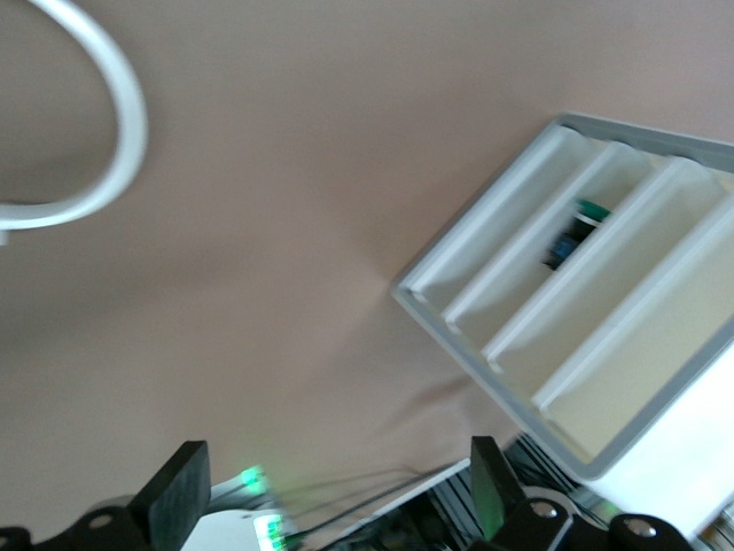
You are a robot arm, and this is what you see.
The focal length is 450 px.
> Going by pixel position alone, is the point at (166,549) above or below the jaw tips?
The point at (166,549) appears below the jaw tips in the image.
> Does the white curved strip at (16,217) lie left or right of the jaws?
That's left.
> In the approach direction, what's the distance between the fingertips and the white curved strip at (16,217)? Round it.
The white curved strip at (16,217): 17 centimeters.
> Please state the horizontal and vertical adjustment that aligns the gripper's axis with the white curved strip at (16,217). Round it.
Move 25 centimeters left and 9 centimeters up.
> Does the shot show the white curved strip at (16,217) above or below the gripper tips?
The white curved strip at (16,217) appears above the gripper tips in the shot.
